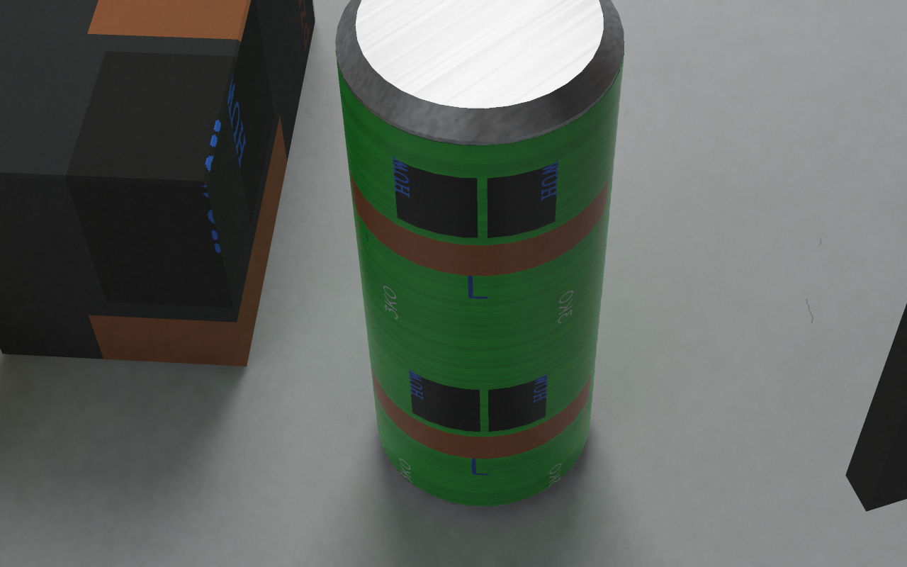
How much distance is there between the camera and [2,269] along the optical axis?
363 mm

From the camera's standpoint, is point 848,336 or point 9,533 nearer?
point 9,533

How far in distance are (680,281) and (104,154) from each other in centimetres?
15.7

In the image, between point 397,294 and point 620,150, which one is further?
point 620,150

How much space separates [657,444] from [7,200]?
0.547 ft

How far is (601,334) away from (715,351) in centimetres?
3.0

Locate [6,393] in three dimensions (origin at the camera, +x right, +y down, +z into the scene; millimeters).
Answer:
(-115, 28, 385)

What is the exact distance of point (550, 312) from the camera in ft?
0.990

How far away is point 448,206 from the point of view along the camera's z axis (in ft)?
0.892

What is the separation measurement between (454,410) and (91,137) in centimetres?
10.5

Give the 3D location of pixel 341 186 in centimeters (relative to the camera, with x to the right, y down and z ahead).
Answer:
(-3.2, -2.8, 42.7)

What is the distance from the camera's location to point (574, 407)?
0.340 metres

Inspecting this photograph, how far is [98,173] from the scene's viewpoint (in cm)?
33.5

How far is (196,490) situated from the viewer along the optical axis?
1.200 ft

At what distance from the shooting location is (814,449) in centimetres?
36.9

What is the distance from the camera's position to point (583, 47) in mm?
266

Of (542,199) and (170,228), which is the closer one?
(542,199)
